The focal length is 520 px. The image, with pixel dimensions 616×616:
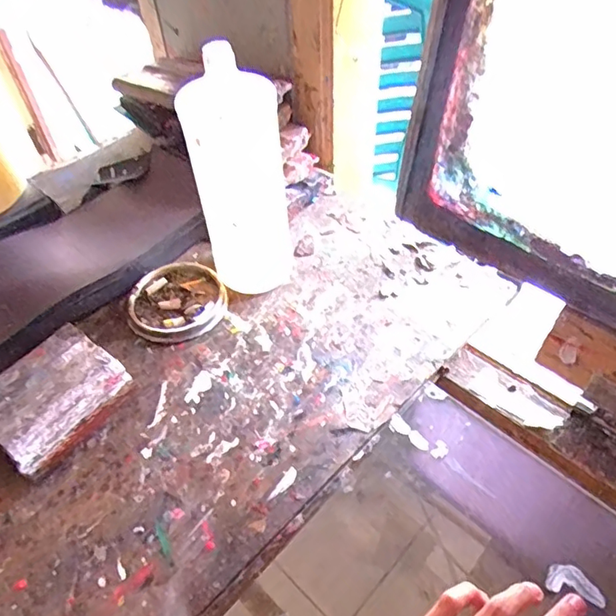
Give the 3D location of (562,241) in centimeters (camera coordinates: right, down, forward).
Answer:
(18.8, -5.0, 38.5)

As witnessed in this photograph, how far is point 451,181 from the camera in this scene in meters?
0.426

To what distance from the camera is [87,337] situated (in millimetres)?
495

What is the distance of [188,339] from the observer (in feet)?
1.684

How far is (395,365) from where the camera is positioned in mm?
489

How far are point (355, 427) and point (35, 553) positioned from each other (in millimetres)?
263

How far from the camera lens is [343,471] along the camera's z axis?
0.423 m

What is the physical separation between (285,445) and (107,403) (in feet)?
0.530

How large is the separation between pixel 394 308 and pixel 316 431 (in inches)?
6.24

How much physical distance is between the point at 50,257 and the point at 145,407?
0.199 metres

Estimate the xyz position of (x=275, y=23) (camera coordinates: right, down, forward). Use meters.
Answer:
(-0.037, -0.322, 0.589)

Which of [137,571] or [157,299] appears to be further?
[157,299]

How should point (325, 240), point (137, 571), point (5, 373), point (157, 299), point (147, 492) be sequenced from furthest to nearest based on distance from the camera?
point (325, 240), point (157, 299), point (5, 373), point (147, 492), point (137, 571)

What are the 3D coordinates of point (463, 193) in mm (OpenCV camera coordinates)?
(126, -93, 424)

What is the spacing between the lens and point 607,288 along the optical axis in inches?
14.85

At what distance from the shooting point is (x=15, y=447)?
418 mm

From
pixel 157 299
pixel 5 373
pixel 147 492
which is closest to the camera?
pixel 147 492

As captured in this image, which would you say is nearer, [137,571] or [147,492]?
[137,571]

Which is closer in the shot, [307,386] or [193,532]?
[193,532]

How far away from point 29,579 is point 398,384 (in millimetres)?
325

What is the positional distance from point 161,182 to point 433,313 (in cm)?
34.6

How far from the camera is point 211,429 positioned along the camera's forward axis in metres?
0.450

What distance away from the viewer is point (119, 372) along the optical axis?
0.470 metres
